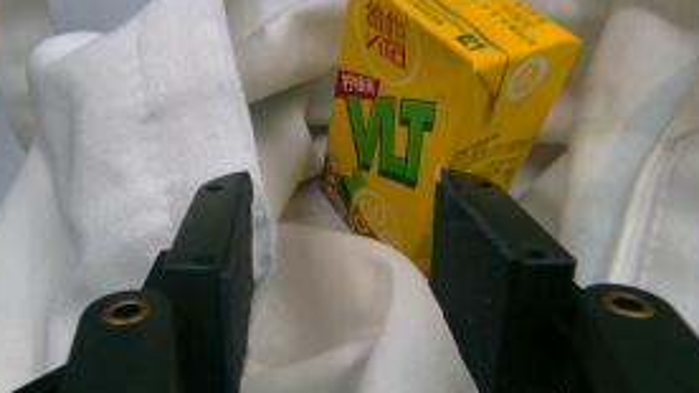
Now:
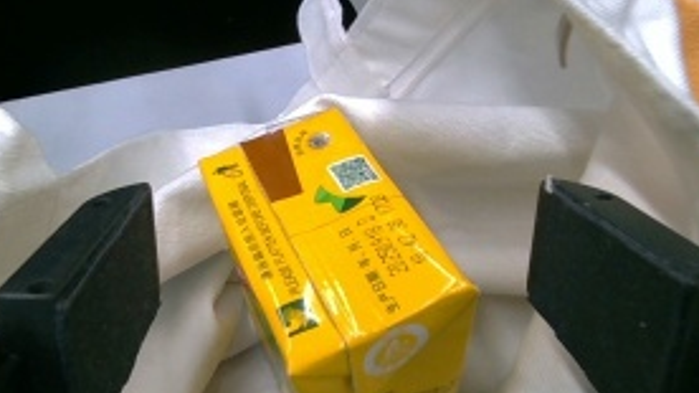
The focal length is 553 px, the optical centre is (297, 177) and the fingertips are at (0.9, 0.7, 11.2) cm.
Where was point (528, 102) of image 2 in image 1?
out of view
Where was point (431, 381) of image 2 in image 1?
[522, 132]
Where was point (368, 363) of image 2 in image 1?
[511, 84]
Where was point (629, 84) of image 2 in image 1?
out of view
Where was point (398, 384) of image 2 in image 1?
[508, 123]
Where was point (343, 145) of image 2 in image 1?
out of view
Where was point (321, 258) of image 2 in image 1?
[474, 17]
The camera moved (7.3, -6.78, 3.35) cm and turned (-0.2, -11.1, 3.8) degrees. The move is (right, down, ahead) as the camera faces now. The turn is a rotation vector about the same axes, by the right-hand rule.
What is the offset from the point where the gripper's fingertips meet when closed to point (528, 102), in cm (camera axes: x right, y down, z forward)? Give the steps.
Same point in image 1: out of view, so can't triangulate
Depth ≈ 17.9 cm
Right of the camera = (x - centre x) · depth / focal length = (528 - 297) · 17.9 / 553 = 7.5 cm
Down from the camera = (y - centre y) · depth / focal length = (102 - 177) · 17.9 / 553 = -2.4 cm
Offset = (right, down, depth) - fingertips = (7.5, -2.4, 17.9) - (0.9, 0.7, 11.2) = (6.6, -3.1, 6.7) cm
Would the fingertips close on that exact spot? no
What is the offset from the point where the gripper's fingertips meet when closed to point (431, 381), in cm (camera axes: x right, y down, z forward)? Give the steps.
Same point in image 1: (522, 132)
Lens distortion: small
With the camera's turn undone = (522, 132) rotated by (0.2, 11.1, -3.8) degrees = (655, 105)
Shift in y = 105 - 381 = -276 px
Pixels from centre = 105 - 177 = -72 px
Depth = (focal length · move down - pixels from centre · move ahead) / shift = (553 · (-6.78) - (-72) · 3.35) / (-276) = (-3749.34 - (-241.2)) / (-276) = -3508.14 / (-276) = 12.7 cm
Right of the camera = (x - centre x) · depth / focal length = (431 - 297) · 12.7 / 553 = 3.1 cm
Down from the camera = (y - centre y) · depth / focal length = (381 - 177) · 12.7 / 553 = 4.7 cm
Offset = (right, down, depth) - fingertips = (3.1, 4.7, 12.7) - (0.9, 0.7, 11.2) = (2.2, 4.0, 1.5) cm
Would the fingertips close on that exact spot? no
